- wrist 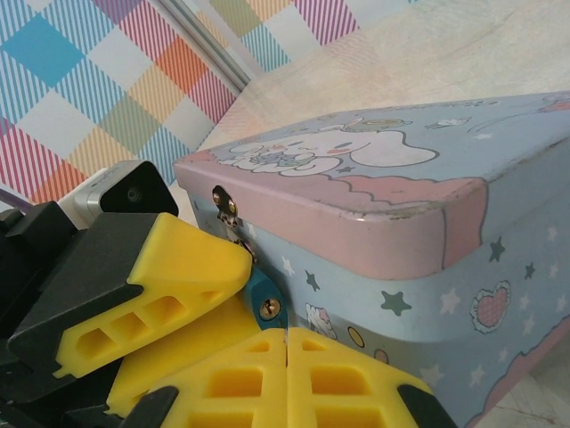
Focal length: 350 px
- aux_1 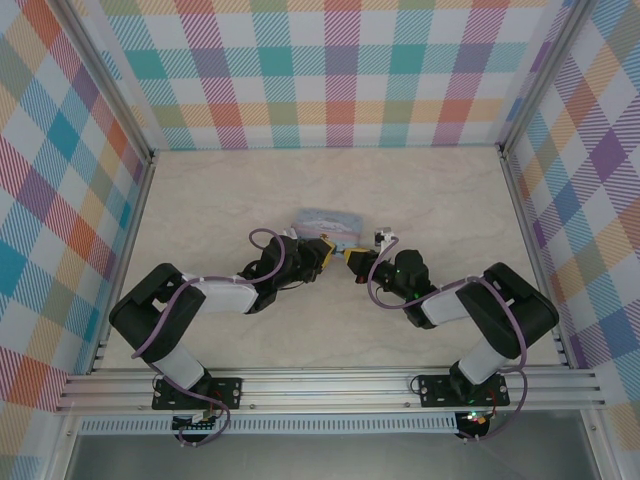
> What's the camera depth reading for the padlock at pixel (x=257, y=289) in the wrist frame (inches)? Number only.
5
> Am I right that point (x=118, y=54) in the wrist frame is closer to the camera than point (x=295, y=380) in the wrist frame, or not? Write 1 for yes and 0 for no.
0
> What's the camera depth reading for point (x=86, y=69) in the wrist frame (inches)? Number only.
25
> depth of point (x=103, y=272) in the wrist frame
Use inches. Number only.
4
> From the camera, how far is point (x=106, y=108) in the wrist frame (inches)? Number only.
26
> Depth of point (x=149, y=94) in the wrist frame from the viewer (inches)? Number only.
28
